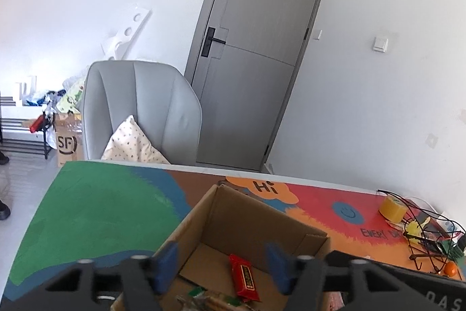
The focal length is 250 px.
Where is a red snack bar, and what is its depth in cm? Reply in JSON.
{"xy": [244, 277], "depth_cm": 28.6}
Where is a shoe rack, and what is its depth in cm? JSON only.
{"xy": [15, 127], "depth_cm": 147.8}
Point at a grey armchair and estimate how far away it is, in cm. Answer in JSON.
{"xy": [141, 110], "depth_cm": 83.4}
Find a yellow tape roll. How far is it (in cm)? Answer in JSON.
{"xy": [391, 208], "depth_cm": 58.4}
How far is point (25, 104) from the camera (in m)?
1.30
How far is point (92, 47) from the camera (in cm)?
142.2
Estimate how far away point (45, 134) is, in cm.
150.1
